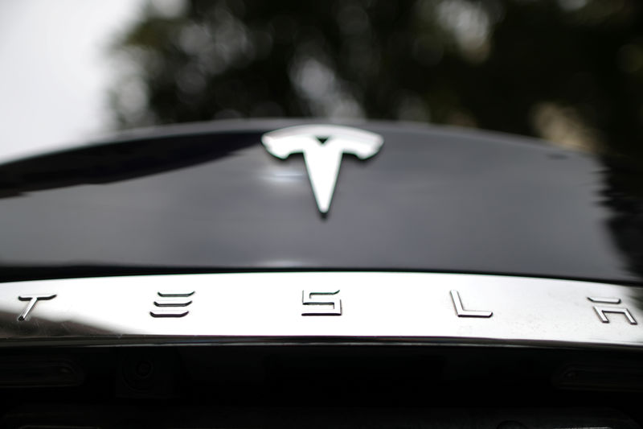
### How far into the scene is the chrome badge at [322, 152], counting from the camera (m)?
0.675 meters.

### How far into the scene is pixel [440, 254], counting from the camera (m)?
0.597 meters.

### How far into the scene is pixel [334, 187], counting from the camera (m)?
0.648 meters.

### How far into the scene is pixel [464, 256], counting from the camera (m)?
0.596 meters.

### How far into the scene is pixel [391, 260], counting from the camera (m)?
0.592 meters.

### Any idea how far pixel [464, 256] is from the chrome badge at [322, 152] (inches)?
5.6 inches.

